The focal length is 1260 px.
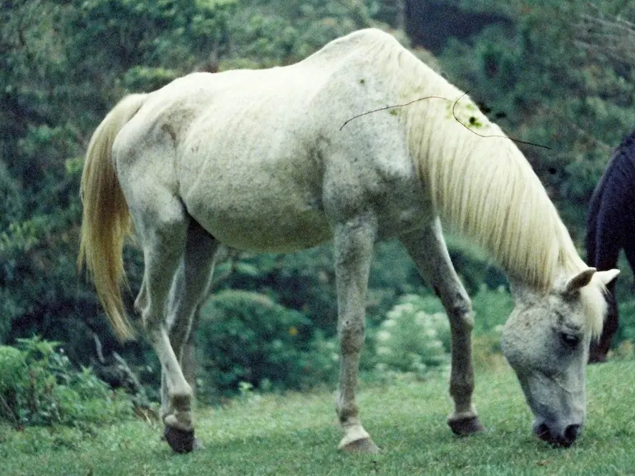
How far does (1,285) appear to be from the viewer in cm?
1859

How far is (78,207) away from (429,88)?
37.9 feet

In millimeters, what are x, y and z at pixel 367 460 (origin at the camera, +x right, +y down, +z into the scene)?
(279, 1224, 7030)

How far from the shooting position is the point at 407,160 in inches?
285

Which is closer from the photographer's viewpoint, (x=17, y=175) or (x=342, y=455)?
(x=342, y=455)

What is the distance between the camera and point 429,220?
24.8 feet

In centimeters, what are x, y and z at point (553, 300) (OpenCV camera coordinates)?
(130, 34, 690)

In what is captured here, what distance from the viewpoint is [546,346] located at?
6.84 meters

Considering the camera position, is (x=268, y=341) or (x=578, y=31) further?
(x=268, y=341)

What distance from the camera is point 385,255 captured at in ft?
87.0

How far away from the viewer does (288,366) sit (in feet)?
73.0

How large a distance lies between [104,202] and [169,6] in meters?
10.5

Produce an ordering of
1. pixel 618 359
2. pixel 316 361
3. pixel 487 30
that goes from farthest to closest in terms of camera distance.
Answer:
pixel 487 30
pixel 316 361
pixel 618 359

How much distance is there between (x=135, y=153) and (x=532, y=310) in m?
3.10

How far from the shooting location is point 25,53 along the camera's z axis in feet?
61.8

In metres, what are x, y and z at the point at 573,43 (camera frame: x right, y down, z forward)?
(3.19, -2.42, 15.44)

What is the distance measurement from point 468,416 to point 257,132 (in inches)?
85.8

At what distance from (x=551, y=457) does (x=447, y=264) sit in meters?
1.62

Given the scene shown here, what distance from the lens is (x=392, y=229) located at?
7.50 m

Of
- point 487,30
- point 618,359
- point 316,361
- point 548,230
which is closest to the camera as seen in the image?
point 548,230

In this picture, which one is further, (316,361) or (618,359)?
(316,361)

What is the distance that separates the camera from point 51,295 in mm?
19029

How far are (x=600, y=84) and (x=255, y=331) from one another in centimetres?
742
